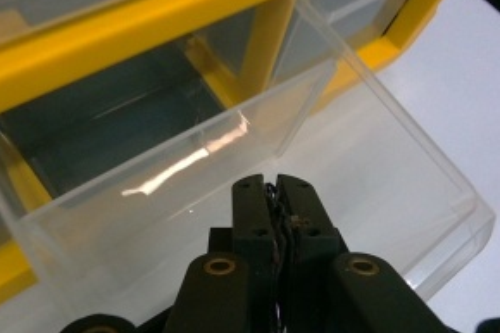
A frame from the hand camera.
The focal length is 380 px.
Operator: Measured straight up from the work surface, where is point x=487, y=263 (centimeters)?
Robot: 0.0 centimetres
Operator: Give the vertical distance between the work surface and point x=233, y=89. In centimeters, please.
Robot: 2.9 centimetres
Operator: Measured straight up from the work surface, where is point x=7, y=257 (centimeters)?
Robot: 2.4 centimetres
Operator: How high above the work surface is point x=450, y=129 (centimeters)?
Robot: 0.0 centimetres
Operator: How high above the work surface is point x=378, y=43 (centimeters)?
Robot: 2.1 centimetres
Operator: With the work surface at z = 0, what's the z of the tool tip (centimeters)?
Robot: 9.1 centimetres
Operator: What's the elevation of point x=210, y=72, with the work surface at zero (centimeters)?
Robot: 2.6 centimetres
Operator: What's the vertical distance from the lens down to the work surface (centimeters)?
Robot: 19.6 centimetres
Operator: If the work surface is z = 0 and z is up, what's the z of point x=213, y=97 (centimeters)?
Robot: 1.7 centimetres
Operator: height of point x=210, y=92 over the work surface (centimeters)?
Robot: 1.8 centimetres
